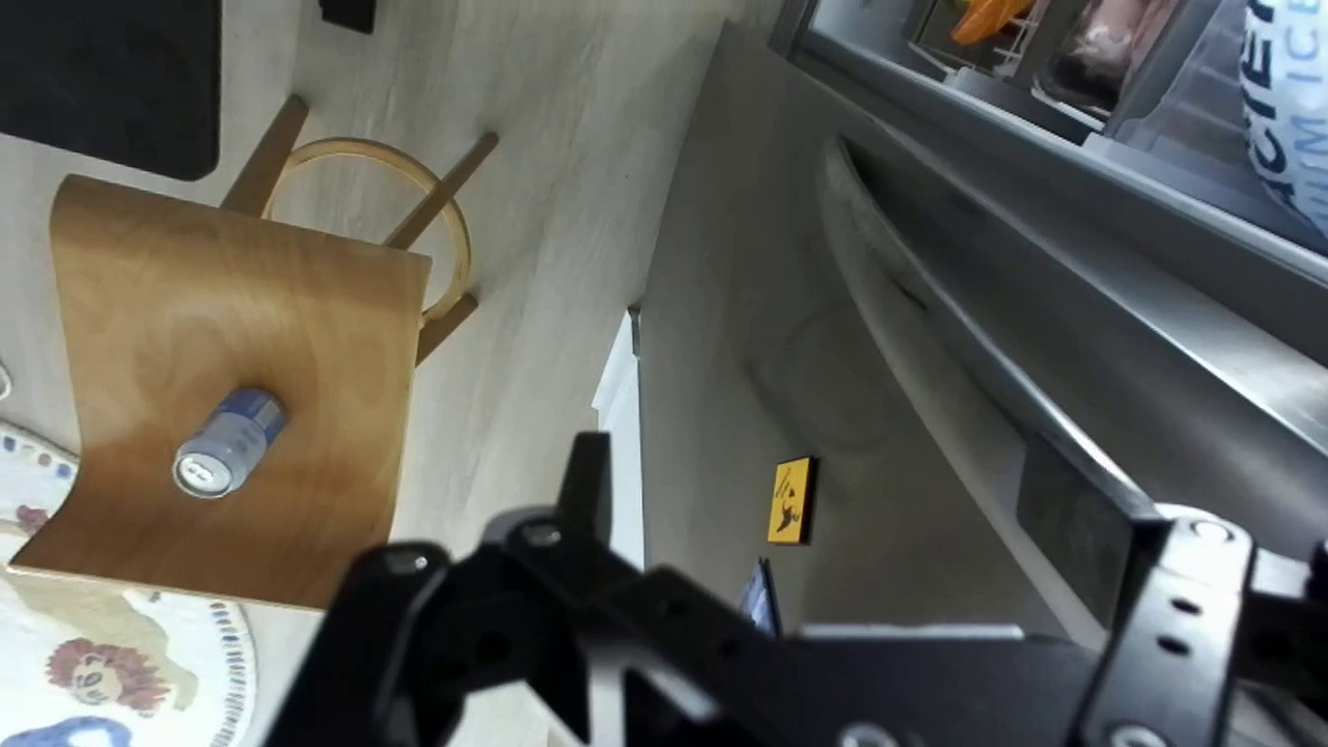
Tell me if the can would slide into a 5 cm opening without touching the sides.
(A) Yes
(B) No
(B) No
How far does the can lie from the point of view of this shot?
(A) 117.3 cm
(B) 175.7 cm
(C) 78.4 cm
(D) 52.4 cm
(C) 78.4 cm
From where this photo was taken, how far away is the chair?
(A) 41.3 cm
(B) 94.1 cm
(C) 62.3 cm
(B) 94.1 cm
